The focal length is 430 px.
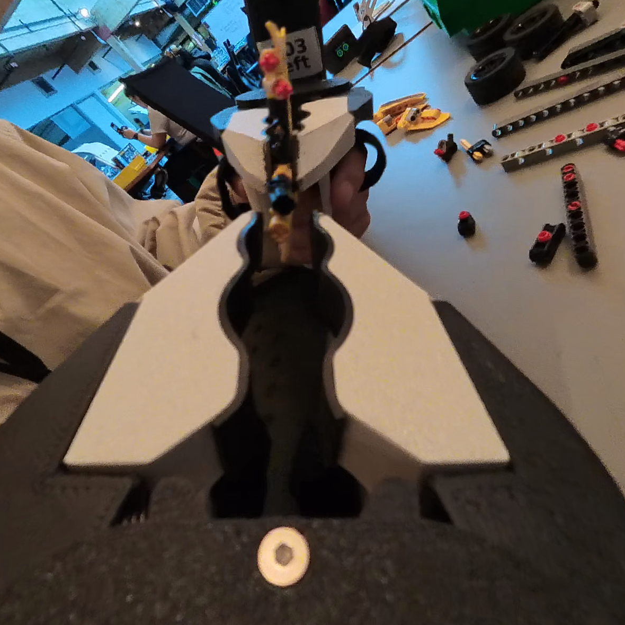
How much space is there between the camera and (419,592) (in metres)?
0.051

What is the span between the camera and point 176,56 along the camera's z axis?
317.0 cm

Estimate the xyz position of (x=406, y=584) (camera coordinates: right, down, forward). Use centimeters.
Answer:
(1.0, 2.9, 5.2)

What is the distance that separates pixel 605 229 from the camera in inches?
8.04

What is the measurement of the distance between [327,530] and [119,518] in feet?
0.092

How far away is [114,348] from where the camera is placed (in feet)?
0.271

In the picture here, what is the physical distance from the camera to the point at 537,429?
73mm

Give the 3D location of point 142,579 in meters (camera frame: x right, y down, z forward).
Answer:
(-0.019, 0.029, 0.051)

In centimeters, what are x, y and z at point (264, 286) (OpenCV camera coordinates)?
(-4.3, -2.6, 35.7)

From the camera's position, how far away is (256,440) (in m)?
0.236

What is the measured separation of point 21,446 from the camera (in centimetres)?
6.6

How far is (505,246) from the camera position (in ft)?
0.782

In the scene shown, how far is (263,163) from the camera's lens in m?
0.161
